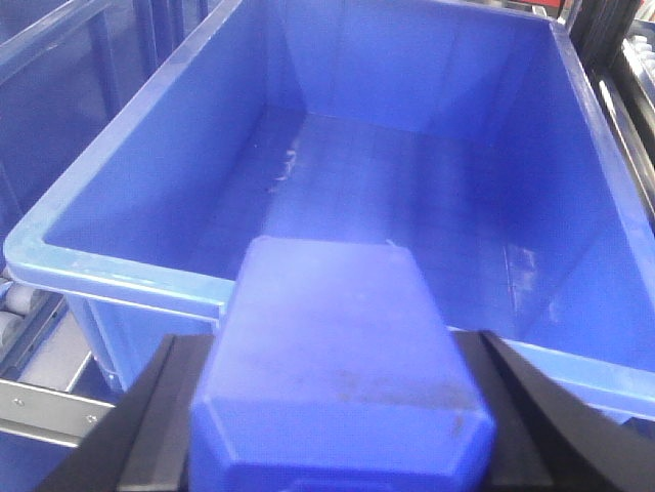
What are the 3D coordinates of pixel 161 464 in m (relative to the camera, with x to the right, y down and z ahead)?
(-0.024, 0.034, 0.073)

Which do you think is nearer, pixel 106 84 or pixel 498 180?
pixel 106 84

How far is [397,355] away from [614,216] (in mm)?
312

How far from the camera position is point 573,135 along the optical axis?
42.6 cm

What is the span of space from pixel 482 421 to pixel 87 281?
0.232m

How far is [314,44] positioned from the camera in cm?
62.5

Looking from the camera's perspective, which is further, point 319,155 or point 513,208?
point 319,155

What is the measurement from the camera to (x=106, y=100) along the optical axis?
1.812 ft

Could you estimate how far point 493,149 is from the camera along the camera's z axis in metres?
0.653

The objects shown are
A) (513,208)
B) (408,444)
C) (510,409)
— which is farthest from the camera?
(513,208)

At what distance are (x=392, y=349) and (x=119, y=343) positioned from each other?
0.899 feet

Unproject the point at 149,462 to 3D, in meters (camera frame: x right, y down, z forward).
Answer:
(-0.026, 0.034, 0.073)

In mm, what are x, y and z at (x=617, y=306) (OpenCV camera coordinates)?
(174, 47, 309)

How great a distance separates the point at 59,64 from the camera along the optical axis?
46.2 cm

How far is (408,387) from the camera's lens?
2.72 inches

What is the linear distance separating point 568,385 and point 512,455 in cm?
18.8

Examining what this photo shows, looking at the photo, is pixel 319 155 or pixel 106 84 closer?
pixel 106 84

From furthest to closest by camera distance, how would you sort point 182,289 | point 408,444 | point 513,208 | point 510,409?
1. point 513,208
2. point 182,289
3. point 510,409
4. point 408,444

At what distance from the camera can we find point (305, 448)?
0.061 meters

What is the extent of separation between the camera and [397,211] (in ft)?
1.823

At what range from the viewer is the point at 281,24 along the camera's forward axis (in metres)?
0.616

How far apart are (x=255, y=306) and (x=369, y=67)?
1.926 feet

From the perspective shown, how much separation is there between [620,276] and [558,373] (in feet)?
0.355
